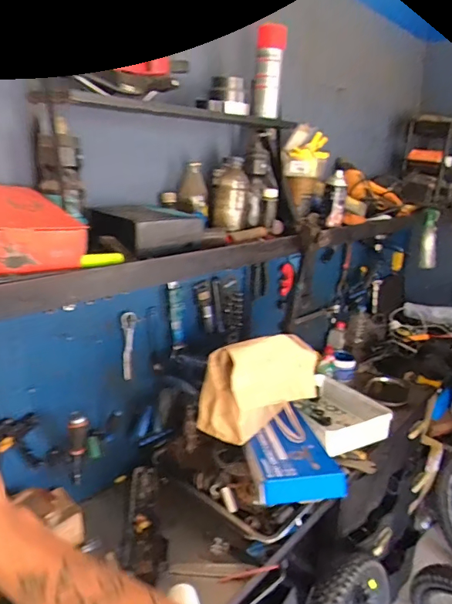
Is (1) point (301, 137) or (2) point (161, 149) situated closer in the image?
(2) point (161, 149)

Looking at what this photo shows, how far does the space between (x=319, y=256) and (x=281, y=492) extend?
3.010ft

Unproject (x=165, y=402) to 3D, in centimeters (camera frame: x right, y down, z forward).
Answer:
(-14.9, 24.6, 108.1)

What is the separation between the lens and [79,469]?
3.305 feet

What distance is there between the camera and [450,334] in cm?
190.9

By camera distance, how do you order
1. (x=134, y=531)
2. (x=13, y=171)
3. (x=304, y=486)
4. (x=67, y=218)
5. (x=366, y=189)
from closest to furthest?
(x=67, y=218) < (x=13, y=171) < (x=304, y=486) < (x=134, y=531) < (x=366, y=189)

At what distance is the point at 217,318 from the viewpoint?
1.228 metres

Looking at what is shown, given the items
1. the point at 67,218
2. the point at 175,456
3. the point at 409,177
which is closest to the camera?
the point at 67,218

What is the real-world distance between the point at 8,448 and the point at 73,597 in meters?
0.632

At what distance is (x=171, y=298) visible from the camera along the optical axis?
108.5cm

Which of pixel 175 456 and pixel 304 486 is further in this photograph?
pixel 175 456

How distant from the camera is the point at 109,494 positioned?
1064 mm

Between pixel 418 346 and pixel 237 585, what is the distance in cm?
131.4

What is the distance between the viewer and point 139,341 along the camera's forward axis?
1055 mm

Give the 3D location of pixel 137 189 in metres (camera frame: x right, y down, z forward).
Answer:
(-0.207, -0.263, 1.030)

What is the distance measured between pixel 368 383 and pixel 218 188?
114.0 cm

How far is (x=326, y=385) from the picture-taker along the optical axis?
150.1cm

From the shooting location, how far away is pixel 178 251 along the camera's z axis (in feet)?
2.878

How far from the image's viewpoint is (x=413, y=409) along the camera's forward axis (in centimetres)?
160.8

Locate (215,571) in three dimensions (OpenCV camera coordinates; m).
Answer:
(-0.021, 0.553, 0.901)

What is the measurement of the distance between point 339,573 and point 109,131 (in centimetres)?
121.3

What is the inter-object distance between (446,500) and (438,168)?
58.68 inches

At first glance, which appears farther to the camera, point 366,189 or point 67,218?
point 366,189
